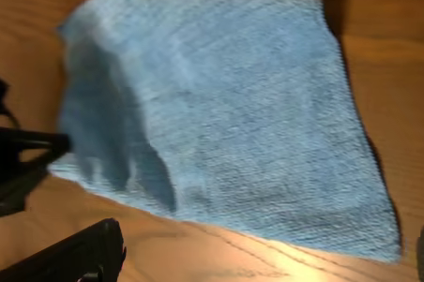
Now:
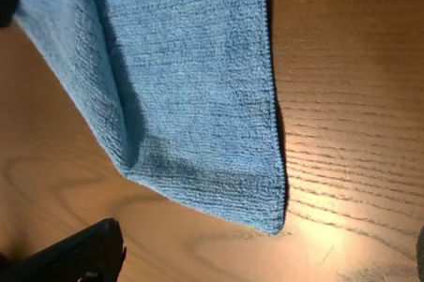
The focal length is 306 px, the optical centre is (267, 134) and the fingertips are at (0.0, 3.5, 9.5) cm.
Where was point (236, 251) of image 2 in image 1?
out of view
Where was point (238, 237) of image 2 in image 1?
[242, 275]
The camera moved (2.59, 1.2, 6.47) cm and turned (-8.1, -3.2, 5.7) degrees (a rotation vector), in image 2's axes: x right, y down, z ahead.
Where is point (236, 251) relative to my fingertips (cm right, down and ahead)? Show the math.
Same point in image 1: out of view, so can't triangulate
Depth ≈ 23.7 cm
Right of the camera = (x − centre x) × depth ÷ focal length = (236 − 267) × 23.7 ÷ 306 = -2.4 cm
Down from the camera = (y − centre y) × depth ÷ focal length = (251 − 134) × 23.7 ÷ 306 = 9.1 cm
From the fingertips = (right, down, depth) − fingertips = (-2.4, 9.1, 23.7) − (0.0, 3.5, 9.5) = (-2.4, 5.6, 14.2) cm
Between the fingers? no
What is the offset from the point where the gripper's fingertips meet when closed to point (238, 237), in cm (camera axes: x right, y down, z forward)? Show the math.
Same point in image 1: (242, 275)
Lens distortion: small
Corrected for the turn = (242, 275) rotated by (8.1, 3.2, -5.7) degrees = (271, 226)
Disparity in x = 271 − 238 = 33 px
Pixels from centre = 271 − 267 = 4 px
Depth = (focal length × move right − pixels from centre × move ahead) ÷ disparity = (306 × 2.59 − 4 × 6.47) ÷ 33 = (792.54 − 25.88) ÷ 33 = 766.66 ÷ 33 = 23.2 cm
Right of the camera = (x − centre x) × depth ÷ focal length = (238 − 267) × 23.2 ÷ 306 = -2.2 cm
Down from the camera = (y − centre y) × depth ÷ focal length = (237 − 134) × 23.2 ÷ 306 = 7.8 cm
From the fingertips = (right, down, depth) − fingertips = (-2.2, 7.8, 23.2) − (0.0, 3.5, 9.5) = (-2.2, 4.3, 13.7) cm
Between the fingers? no
